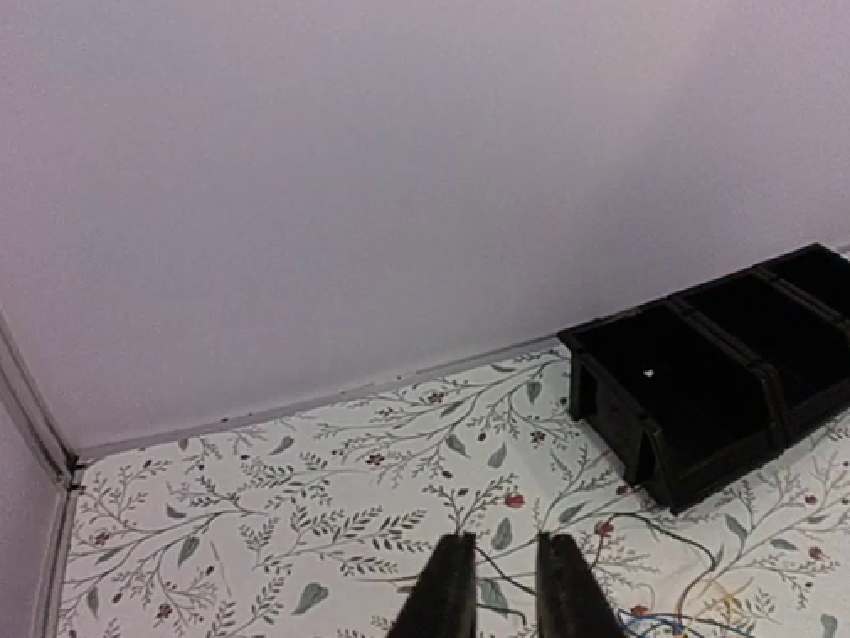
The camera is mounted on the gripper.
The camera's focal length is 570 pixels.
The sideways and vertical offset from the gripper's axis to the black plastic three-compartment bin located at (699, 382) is 17.6 cm to the right and 22.3 cm down.
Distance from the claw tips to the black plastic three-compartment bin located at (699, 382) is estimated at 44.3 cm.
